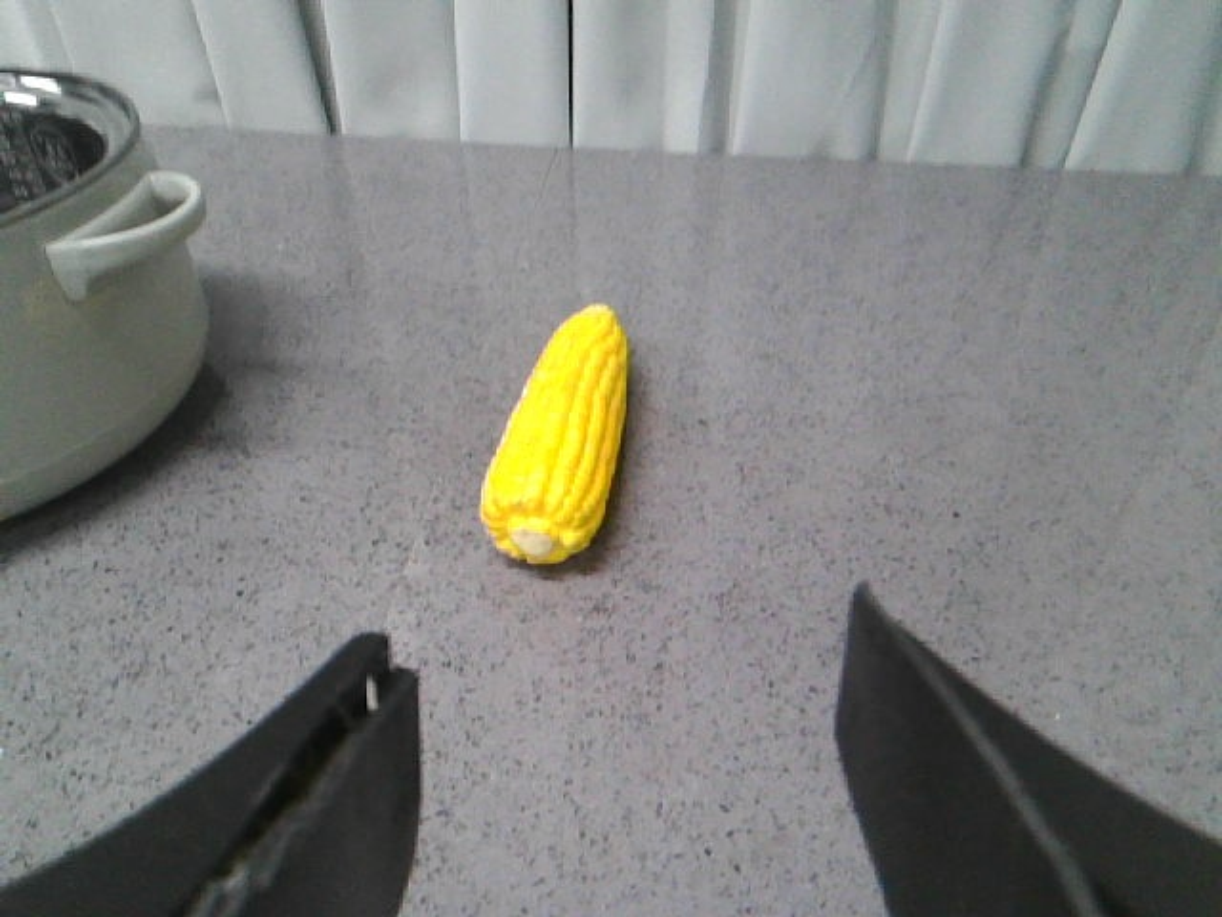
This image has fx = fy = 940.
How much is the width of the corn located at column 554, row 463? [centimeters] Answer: about 4.9 cm
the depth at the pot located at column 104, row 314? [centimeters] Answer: about 38.5 cm
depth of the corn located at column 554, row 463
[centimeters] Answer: about 38.2 cm
